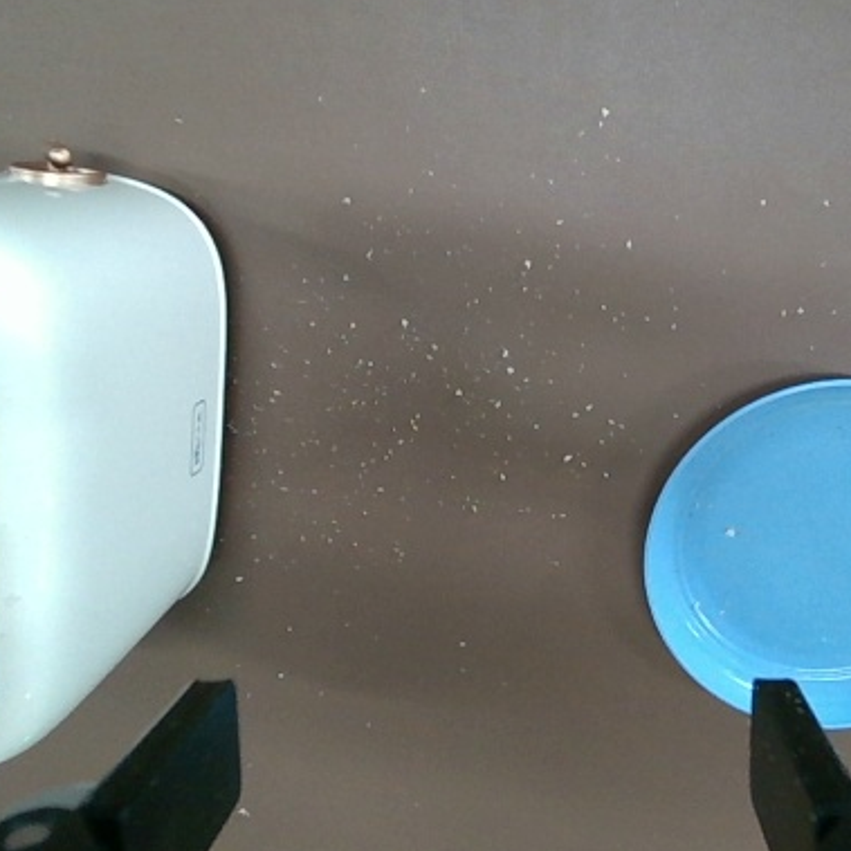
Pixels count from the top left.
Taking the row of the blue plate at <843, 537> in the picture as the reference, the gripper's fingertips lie below it.
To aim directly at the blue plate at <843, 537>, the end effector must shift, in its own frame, down.
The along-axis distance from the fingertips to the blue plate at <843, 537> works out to 29.5 centimetres.
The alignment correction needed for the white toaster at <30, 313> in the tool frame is 16.6 centimetres left and 6.9 centimetres up.
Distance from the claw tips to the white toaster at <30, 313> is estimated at 22.4 centimetres.
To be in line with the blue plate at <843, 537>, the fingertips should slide 16.4 centimetres right.
